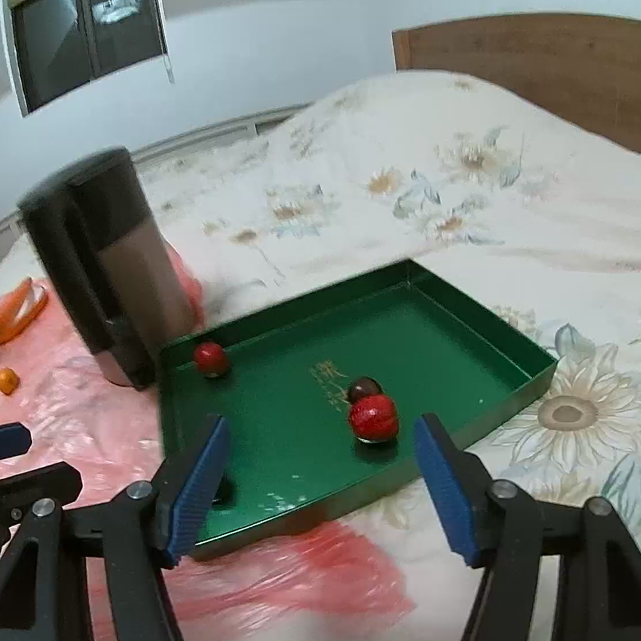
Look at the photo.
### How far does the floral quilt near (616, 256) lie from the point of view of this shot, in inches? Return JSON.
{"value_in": 13.1}

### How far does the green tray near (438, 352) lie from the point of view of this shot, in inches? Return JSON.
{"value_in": 12.2}

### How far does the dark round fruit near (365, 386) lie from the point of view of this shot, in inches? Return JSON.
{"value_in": 10.2}

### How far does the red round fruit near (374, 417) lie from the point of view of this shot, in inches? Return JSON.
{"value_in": 9.0}

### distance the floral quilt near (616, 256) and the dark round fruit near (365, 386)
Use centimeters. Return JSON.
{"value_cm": 38.3}

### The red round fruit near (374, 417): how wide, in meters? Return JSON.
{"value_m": 0.033}

